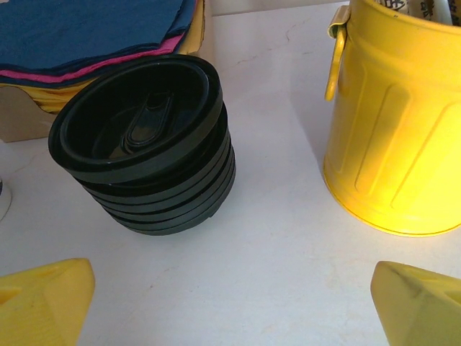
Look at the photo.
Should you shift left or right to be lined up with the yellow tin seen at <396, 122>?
right
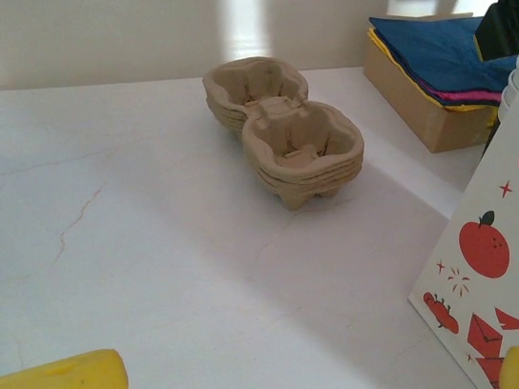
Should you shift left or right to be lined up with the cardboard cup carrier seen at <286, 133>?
left
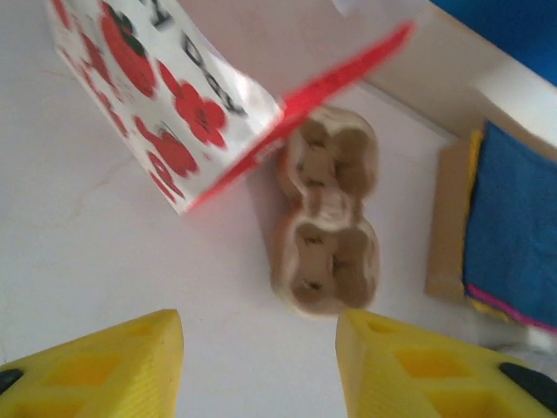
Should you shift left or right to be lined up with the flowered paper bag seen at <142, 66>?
left
